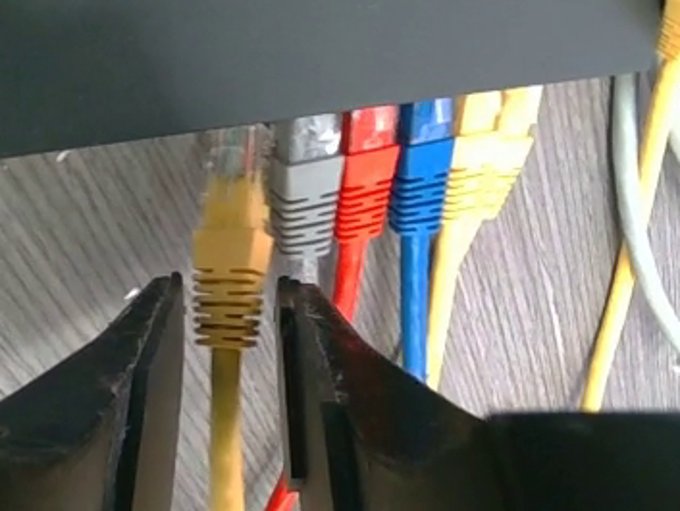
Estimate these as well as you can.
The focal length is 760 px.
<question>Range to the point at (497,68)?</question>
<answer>14.9 cm</answer>
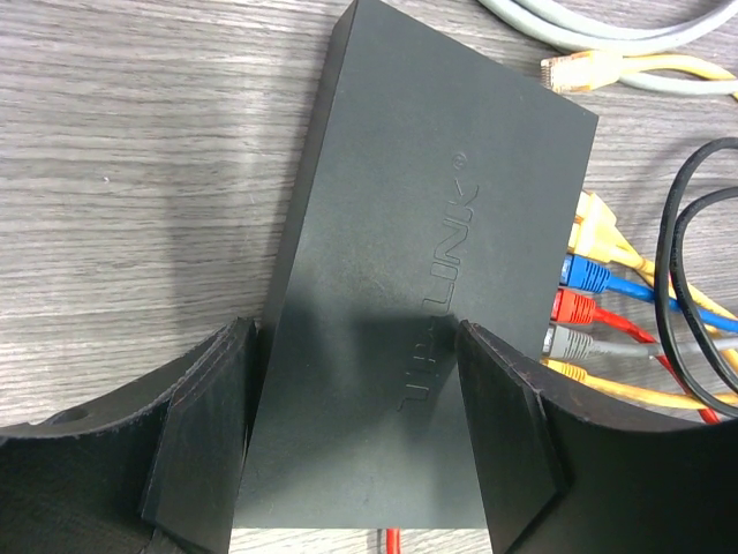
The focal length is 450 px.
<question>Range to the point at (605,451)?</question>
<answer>5.8 cm</answer>
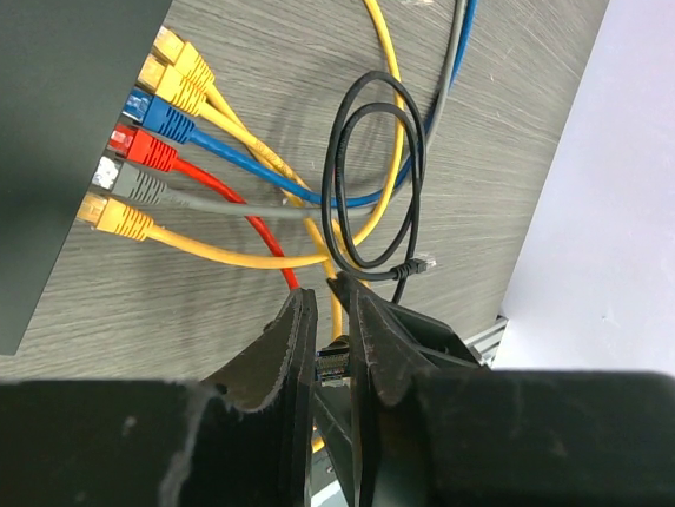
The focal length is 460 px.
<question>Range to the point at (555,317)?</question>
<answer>70.9 cm</answer>
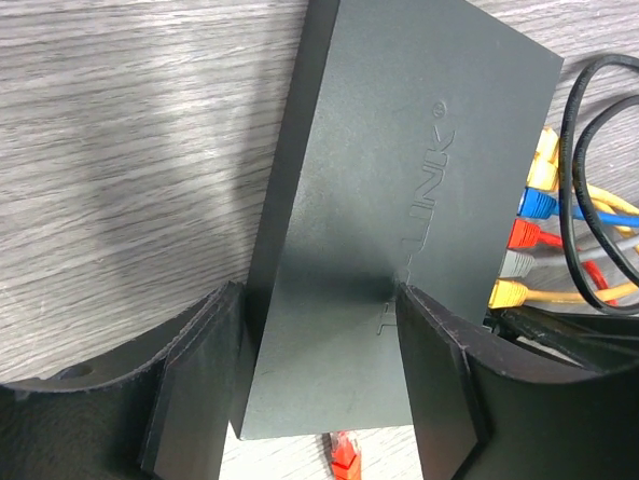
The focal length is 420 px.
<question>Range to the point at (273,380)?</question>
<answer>13.9 cm</answer>
